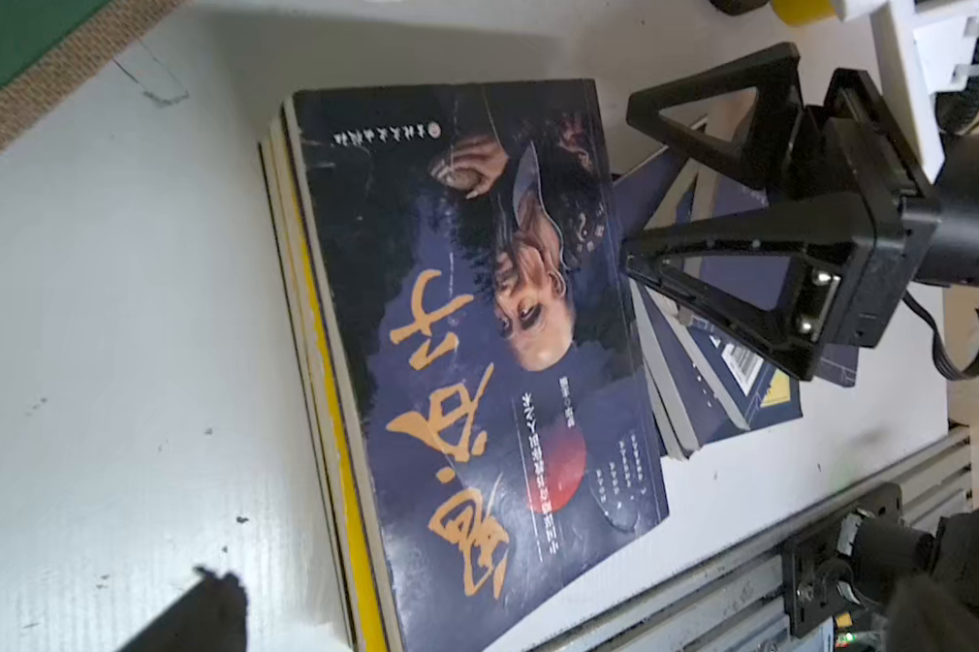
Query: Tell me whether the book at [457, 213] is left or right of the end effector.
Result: left
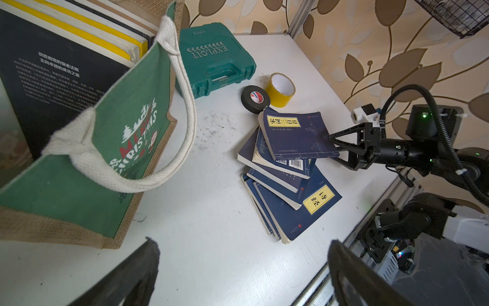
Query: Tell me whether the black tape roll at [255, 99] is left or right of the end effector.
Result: right
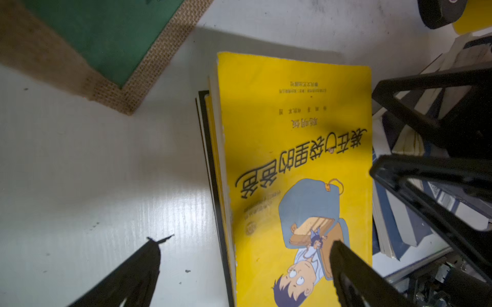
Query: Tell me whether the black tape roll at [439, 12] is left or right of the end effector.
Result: right
